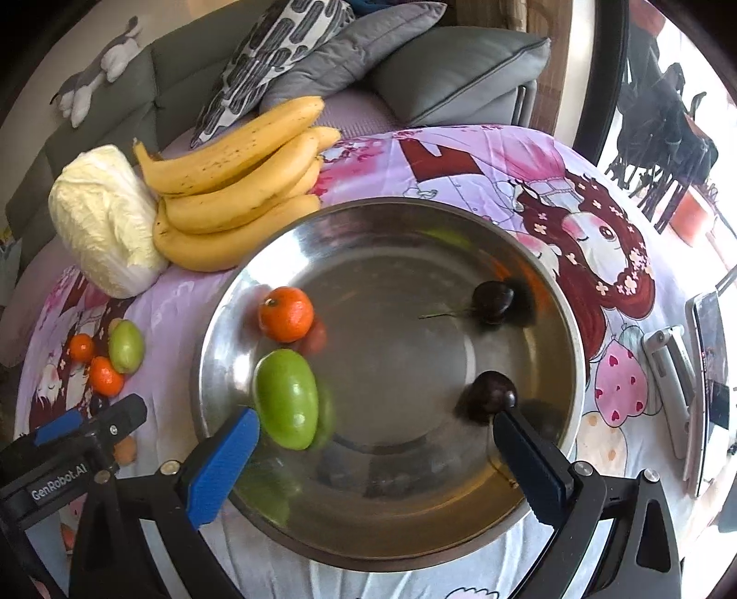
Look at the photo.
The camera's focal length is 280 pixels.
Depth to the surface at (570,489), please.
A) 58 cm
B) 26 cm
C) 6 cm
D) 12 cm
-> C) 6 cm
please estimate depth for the surface at (382,245)
A) 11 cm
B) 22 cm
C) 5 cm
D) 3 cm
-> B) 22 cm
Can you measure the surface at (570,489) to the surface at (376,282)?
A) 2 cm
B) 18 cm
C) 4 cm
D) 9 cm
-> B) 18 cm
the surface at (191,186) vs the surface at (421,472), which is further away
A) the surface at (191,186)
B) the surface at (421,472)
-> A) the surface at (191,186)
